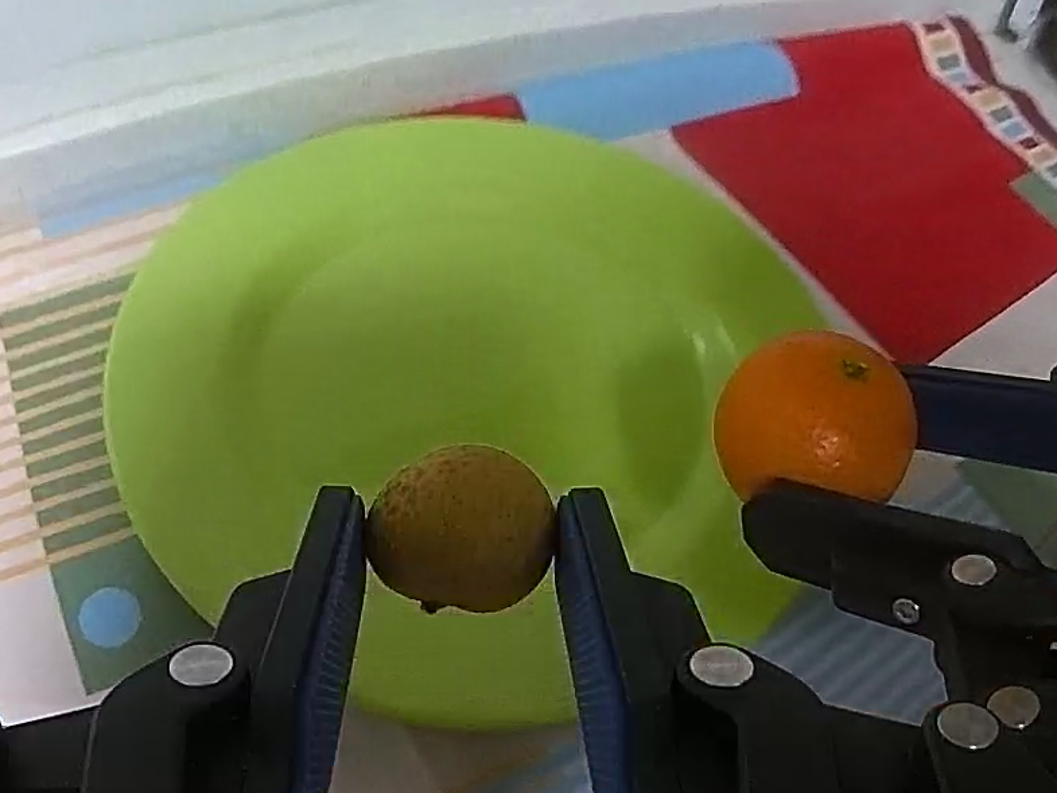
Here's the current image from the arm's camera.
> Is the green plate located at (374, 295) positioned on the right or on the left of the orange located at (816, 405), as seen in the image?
left
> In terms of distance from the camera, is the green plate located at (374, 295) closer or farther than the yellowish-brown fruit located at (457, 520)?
farther
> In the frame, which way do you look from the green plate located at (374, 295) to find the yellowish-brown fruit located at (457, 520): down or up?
down
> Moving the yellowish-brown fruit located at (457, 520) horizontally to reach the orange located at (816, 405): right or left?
right
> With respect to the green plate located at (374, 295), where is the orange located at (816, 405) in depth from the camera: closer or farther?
closer
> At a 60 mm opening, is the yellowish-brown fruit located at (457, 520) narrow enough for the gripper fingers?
yes
